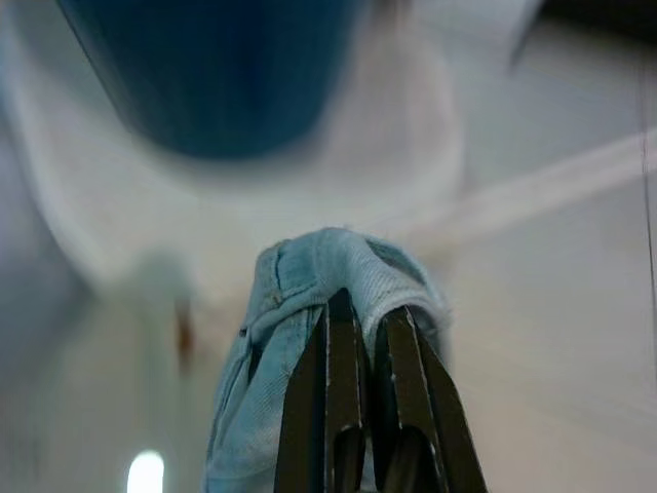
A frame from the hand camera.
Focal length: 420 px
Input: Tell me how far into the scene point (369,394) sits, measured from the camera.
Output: 7.8 cm
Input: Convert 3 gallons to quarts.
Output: 12 quarts
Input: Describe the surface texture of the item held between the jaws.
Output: Woven, denim-like fabric with seams
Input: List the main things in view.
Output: Light-blue fabric, dark gripper jaws, blurry dark-blue object, pale surface
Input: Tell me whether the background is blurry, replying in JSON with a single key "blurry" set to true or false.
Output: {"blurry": true}
